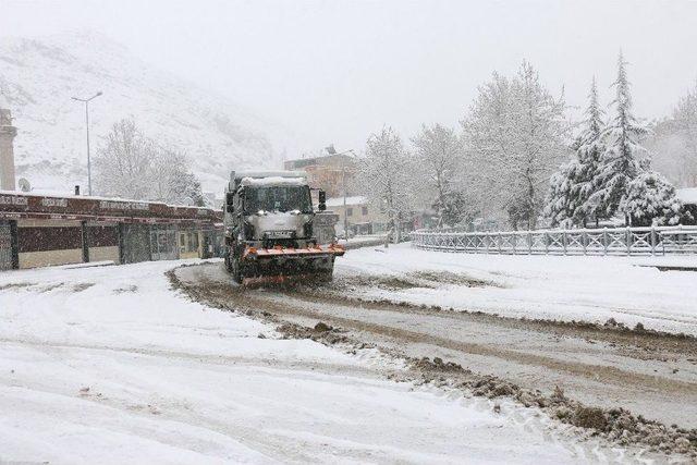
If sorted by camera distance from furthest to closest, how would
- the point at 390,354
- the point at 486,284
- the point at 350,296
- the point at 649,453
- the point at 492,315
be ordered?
the point at 486,284
the point at 350,296
the point at 492,315
the point at 390,354
the point at 649,453

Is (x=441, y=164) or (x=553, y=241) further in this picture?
(x=441, y=164)

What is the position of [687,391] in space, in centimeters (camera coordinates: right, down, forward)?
(301, 141, 489)

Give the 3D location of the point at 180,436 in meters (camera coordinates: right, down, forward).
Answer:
(-1.16, 1.41, 3.81)

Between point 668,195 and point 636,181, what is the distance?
181 centimetres

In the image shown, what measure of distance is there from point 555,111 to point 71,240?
1293 inches

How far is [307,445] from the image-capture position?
145 inches

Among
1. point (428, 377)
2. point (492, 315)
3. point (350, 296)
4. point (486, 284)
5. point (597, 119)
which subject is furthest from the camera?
point (597, 119)

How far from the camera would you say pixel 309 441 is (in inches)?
148

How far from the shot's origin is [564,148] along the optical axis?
3788 cm

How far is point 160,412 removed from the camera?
14.3 feet

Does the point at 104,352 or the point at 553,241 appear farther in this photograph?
the point at 553,241

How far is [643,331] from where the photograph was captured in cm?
786

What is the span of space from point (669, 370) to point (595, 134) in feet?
96.0

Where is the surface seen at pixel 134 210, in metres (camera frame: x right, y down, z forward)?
(-14.79, -1.51, 38.09)

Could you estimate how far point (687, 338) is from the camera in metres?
7.32

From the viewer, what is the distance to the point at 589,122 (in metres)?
32.5

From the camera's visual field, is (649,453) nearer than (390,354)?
Yes

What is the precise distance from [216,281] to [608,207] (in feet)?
72.2

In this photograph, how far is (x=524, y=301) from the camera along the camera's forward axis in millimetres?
11250

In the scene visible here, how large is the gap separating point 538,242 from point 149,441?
2554 centimetres

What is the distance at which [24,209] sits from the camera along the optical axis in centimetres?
2798

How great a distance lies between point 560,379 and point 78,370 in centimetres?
495
